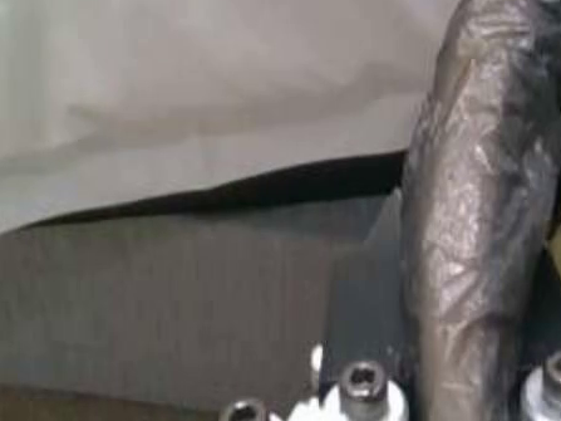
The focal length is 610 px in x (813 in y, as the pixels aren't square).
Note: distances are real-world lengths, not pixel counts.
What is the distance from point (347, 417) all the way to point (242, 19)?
0.742 ft

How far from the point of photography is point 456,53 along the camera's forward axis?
4.70 inches

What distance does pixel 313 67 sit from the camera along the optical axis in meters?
0.316

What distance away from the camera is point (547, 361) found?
0.311 feet

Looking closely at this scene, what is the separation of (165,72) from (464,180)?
0.739 feet

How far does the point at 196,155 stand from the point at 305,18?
0.309 ft

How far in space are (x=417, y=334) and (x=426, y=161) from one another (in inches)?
0.99

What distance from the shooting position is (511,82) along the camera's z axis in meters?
0.113

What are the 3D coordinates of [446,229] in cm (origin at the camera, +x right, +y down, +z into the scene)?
(3.0, 0.3, 10.6)

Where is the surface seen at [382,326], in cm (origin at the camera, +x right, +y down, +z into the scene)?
(1.9, 1.6, 11.3)

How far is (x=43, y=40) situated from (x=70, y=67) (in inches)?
0.59

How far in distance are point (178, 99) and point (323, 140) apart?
0.275ft

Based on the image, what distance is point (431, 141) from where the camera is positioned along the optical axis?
115 millimetres

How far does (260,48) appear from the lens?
12.06 inches

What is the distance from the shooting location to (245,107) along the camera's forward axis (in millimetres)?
332

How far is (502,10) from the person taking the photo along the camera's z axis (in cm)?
11.9

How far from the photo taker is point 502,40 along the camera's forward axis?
11.6 centimetres

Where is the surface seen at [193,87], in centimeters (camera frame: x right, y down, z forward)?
(-4.2, -4.6, 31.9)
